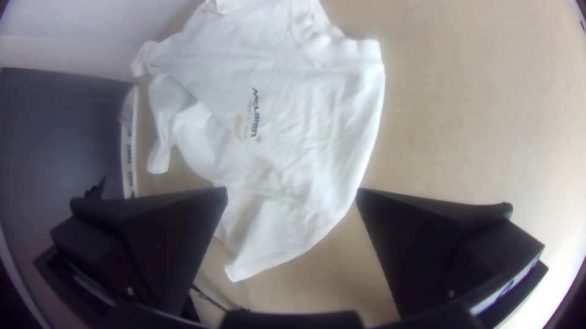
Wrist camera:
Quick check: how far is the spot at (x=170, y=122) from the t-shirt located at (x=281, y=134)?
Options: 0.24 m | 0.52 m
0.24 m
the depth at the t-shirt located at (x=281, y=134)?
Options: 0.13 m | 0.24 m
0.24 m
Depth reading at the spot at (x=115, y=137)?
Options: 0.88 m | 0.47 m
0.88 m
What's farther from the viewpoint: the spot at (x=238, y=111) or the spot at (x=430, y=147)?
Options: the spot at (x=238, y=111) | the spot at (x=430, y=147)
the spot at (x=238, y=111)
Which is further into the scene, the spot at (x=235, y=253) or the spot at (x=355, y=75)?
Options: the spot at (x=355, y=75) | the spot at (x=235, y=253)
the spot at (x=235, y=253)
Estimate how far the spot at (x=300, y=297) lies from the spot at (x=235, y=253) in the physical scene.
Options: 0.24 m | 0.17 m | 0.35 m | 0.11 m
0.11 m
between the spot at (x=170, y=122) and the spot at (x=300, y=297) which is further from camera
Options: the spot at (x=300, y=297) | the spot at (x=170, y=122)
the spot at (x=170, y=122)
How far is the spot at (x=115, y=137) located from the spot at (x=430, y=147)?
Options: 2.12 m | 1.35 m
1.35 m
